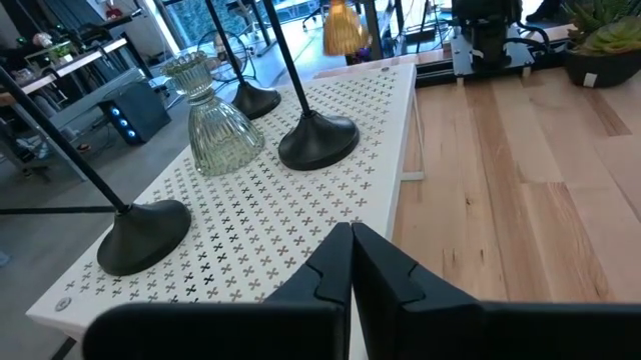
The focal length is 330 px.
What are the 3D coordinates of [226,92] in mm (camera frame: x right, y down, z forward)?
(-1030, -976, 3479)

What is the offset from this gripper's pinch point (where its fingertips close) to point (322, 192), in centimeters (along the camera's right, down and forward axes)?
(-1.1, -1.3, 11.9)

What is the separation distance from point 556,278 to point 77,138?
399.1cm

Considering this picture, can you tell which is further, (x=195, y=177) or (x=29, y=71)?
(x=29, y=71)

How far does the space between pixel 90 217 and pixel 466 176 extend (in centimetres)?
264.7

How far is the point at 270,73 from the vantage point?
11.519 ft

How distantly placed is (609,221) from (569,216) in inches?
1.26

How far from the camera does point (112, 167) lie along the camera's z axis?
285.1cm

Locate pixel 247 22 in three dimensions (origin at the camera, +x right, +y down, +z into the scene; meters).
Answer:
(-1.010, -2.174, 4.358)

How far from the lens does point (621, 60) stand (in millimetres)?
445

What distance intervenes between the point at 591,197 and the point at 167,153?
290.4 centimetres

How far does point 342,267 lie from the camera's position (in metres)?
0.07

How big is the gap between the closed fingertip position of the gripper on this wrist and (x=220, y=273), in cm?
11.9

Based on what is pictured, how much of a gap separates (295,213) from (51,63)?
11.927ft

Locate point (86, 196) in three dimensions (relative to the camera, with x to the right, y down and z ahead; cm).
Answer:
(-188.5, 10.6, 256.6)

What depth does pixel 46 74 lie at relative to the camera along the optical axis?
261.8 centimetres

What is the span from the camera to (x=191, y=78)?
25.4 cm

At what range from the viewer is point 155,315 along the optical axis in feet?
0.12

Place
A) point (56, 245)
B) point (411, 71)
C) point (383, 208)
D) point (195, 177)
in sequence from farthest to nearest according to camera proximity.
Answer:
1. point (56, 245)
2. point (411, 71)
3. point (195, 177)
4. point (383, 208)

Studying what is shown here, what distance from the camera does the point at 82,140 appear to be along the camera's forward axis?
10.888 feet

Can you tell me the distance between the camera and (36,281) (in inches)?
74.30

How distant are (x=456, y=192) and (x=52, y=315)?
0.41m

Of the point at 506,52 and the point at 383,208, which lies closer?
the point at 383,208

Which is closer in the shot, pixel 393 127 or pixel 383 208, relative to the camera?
pixel 383 208

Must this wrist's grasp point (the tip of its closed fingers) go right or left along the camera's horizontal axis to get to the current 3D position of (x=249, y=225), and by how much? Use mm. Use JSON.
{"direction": "left", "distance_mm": 60}

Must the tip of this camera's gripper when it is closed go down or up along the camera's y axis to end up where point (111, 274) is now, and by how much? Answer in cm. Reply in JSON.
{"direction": "down", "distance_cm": 4.4}

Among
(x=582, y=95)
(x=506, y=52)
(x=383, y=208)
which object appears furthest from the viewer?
(x=506, y=52)
